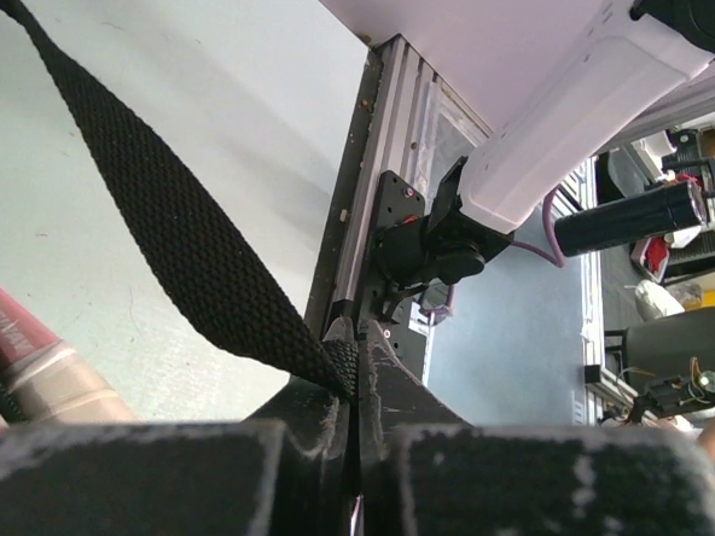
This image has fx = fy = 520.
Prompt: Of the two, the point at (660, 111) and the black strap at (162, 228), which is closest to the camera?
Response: The black strap at (162, 228)

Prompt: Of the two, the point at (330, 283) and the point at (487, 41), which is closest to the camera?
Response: The point at (330, 283)

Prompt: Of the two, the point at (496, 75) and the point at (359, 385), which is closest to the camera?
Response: The point at (359, 385)

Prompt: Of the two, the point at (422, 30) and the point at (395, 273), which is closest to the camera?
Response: The point at (395, 273)

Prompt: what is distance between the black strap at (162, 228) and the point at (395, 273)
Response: 424 mm

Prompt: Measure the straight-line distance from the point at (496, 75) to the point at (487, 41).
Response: 57 mm

